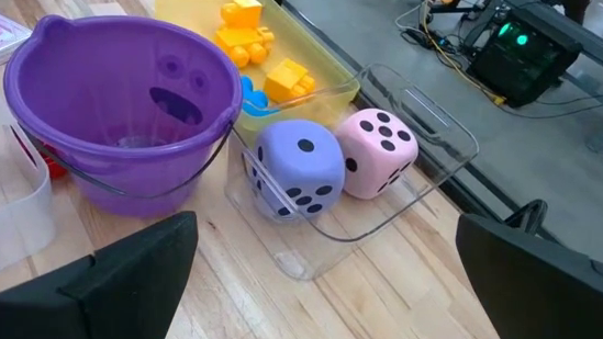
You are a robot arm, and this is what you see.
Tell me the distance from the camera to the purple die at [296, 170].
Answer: 33.1 cm
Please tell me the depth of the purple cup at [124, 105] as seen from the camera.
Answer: 36.2 cm
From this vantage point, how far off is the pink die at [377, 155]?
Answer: 38.5 cm
